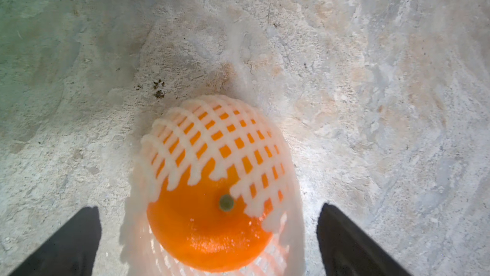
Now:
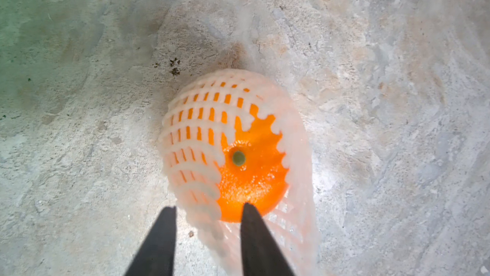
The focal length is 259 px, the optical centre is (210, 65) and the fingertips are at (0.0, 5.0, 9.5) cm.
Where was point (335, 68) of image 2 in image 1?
[332, 90]
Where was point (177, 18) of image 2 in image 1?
[162, 36]
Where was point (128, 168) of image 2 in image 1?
[106, 201]
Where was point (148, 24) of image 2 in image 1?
[130, 43]
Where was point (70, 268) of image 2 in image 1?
out of view
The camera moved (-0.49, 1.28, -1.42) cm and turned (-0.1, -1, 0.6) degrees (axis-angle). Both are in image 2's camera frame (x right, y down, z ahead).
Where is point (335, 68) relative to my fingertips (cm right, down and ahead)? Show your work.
Same point in image 1: (332, 90)
Lens distortion: small
Without the rotation = (332, 90) rotated by (0.1, 1, -0.6) degrees = (338, 88)
Parallax in y = 88 - 68 = 20 px
Pixels from centre = 88 - 65 = 23 px
Depth = (focal length * move down - pixels from centre * move ahead) / parallax = (259 * 1.28 - 23 * (-1.42)) / 20 = (331.52 - (-32.66)) / 20 = 364.18 / 20 = 18.2 cm
Right of the camera = (x - centre x) * depth / focal length = (335 - 210) * 18.2 / 259 = 8.8 cm
Down from the camera = (y - centre y) * depth / focal length = (68 - 65) * 18.2 / 259 = 0.2 cm
Offset = (right, down, depth) - fingertips = (8.8, 0.2, 18.2) - (0.0, 5.0, 9.5) = (8.8, -4.8, 8.7) cm
Between the fingers? no
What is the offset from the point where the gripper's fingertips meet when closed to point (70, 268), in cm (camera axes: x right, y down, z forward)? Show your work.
Same point in image 1: out of view, so can't triangulate
Depth by eye: about 16.8 cm
Right of the camera: about -9.1 cm
Down from the camera: about 12.3 cm
Offset = (right, down, depth) - fingertips = (-9.1, 12.3, 16.8) - (0.0, 5.0, 9.5) = (-9.1, 7.3, 7.3) cm
Between the fingers? no
